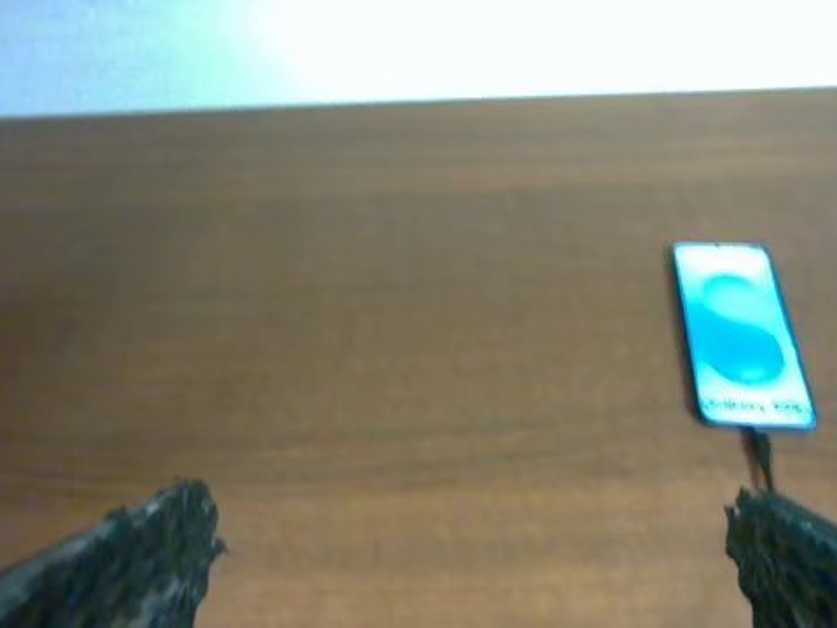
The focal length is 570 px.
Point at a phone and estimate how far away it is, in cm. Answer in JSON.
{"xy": [750, 391], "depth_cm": 38.1}
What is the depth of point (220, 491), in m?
0.35
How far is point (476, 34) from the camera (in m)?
0.56
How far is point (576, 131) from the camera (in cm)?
57.1
